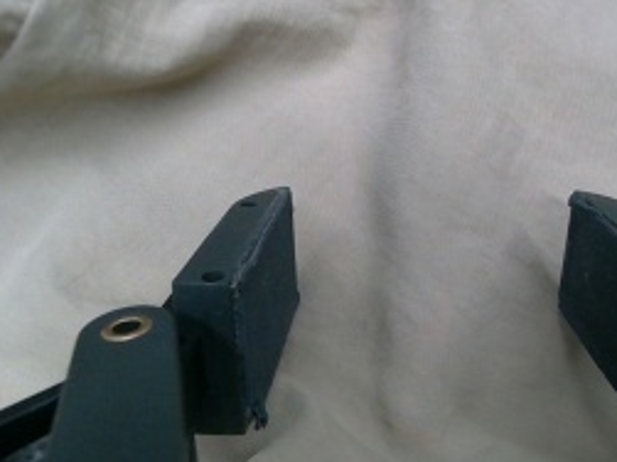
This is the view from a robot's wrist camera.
Report the point-to-point distance between the surface at (131, 146) and the surface at (313, 121). -> around 59 mm
The surface at (394, 35) is how far from the camera? -> around 168 mm
Depth of the surface at (43, 278) from the viewer? -> around 172 mm
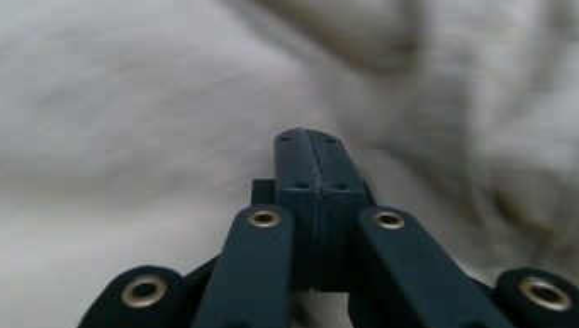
Report the point-to-point distance between the surface at (184, 51) and the surface at (204, 194). -> around 63 mm
The surface at (184, 51) is how far from the camera? -> around 156 mm
Depth of the surface at (243, 223) from the viewer? -> around 73 mm
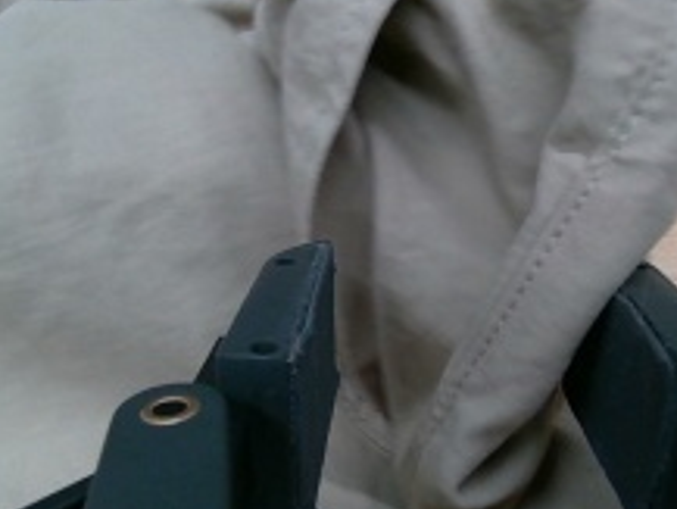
Report the point-to-point distance between the surface at (235, 70) and the surface at (544, 401). -> around 139 mm
The surface at (235, 70) is how far from the camera? -> around 195 mm
Depth of the surface at (666, 85) from the viewer? -> around 84 mm
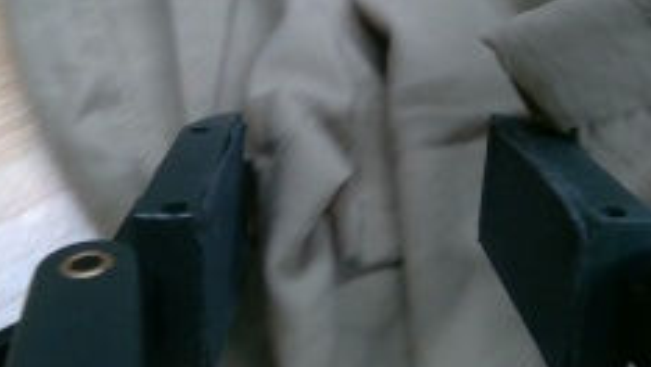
Report the point-to-point distance between the surface at (516, 201) and the surface at (454, 365). -> around 31 mm
The surface at (29, 329) is how far from the camera? -> around 58 mm
Depth of the surface at (454, 365) from the viewer? -> around 102 mm
